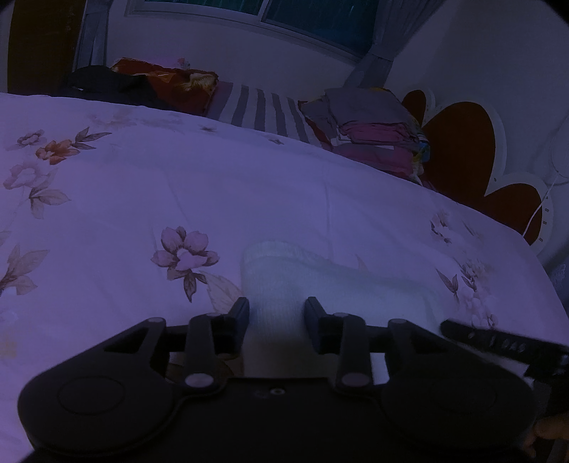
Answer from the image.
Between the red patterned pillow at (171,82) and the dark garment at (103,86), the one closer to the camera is the dark garment.
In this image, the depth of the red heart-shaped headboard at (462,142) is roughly 106.4 centimetres.
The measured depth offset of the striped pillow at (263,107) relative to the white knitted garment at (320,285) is 109.4 centimetres.
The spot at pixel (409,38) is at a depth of 125.3 centimetres.
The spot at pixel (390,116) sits 116.9 centimetres from the camera.
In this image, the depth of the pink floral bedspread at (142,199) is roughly 21.5 centimetres.
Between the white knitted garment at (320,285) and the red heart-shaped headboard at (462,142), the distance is 139.2 centimetres.
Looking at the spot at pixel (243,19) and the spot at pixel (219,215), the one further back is the spot at pixel (243,19).
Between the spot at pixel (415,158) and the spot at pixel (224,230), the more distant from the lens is the spot at pixel (415,158).
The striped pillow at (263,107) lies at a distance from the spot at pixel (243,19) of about 68.9 centimetres.
